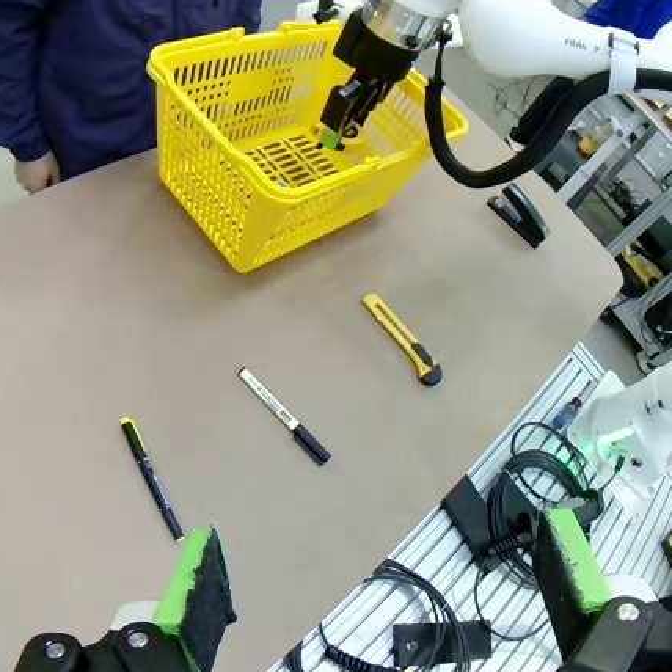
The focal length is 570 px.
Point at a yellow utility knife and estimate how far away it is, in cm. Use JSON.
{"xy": [427, 369], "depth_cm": 71.4}
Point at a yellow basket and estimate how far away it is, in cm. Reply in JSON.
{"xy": [242, 98], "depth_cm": 70.2}
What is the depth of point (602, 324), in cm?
248.0
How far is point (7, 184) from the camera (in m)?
1.596
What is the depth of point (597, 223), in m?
2.833
